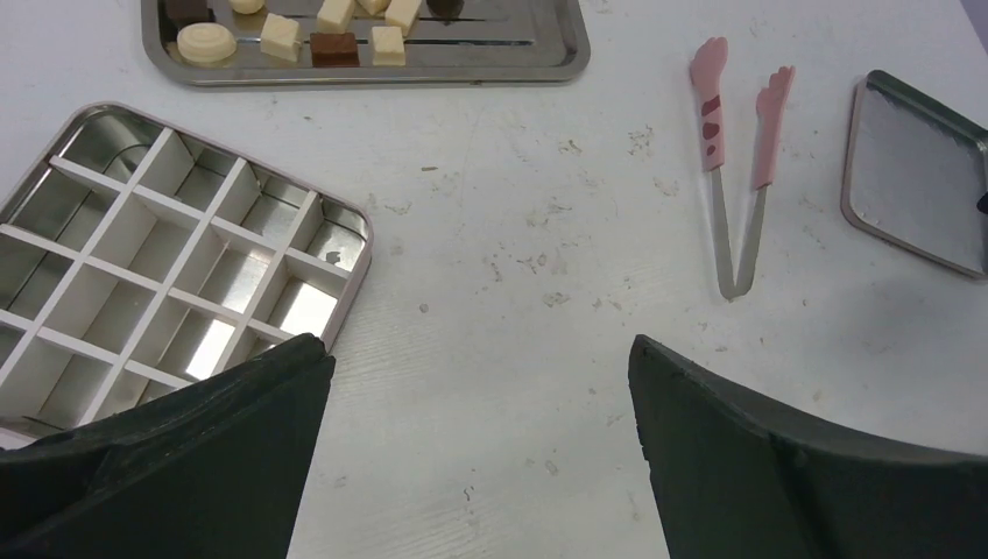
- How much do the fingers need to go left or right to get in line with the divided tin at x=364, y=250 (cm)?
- left 7.4 cm
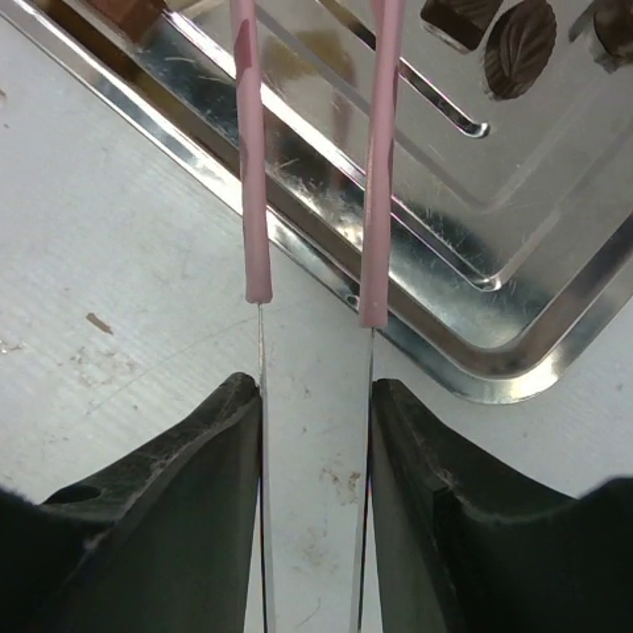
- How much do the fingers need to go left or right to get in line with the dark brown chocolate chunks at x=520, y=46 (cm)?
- right 7.8 cm
